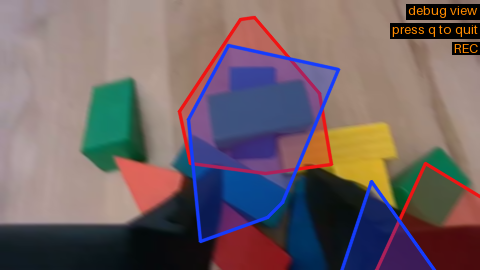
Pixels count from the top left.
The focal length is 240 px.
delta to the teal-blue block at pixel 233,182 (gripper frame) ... 1.5 cm left, 1.9 cm down, 3.1 cm forward
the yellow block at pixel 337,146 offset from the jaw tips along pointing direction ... 4.3 cm
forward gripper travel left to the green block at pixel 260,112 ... 4.1 cm
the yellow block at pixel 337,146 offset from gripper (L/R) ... 4.9 cm right
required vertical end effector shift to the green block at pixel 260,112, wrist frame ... 2.1 cm up
